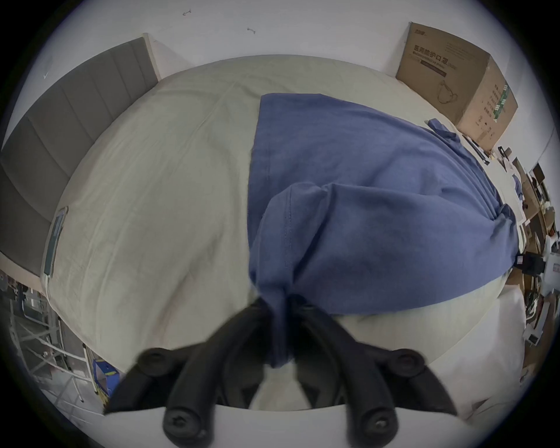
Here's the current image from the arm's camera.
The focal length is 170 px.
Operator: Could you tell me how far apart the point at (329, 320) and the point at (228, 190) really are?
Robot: 13.9 cm
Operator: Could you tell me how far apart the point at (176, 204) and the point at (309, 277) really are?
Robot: 14.6 cm
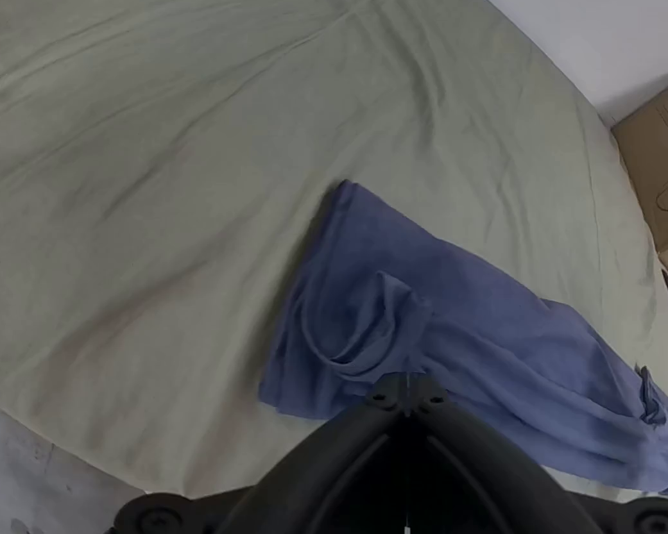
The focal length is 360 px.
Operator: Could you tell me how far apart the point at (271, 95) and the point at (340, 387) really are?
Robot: 20.8 cm
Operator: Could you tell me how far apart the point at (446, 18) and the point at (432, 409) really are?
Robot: 65.7 cm
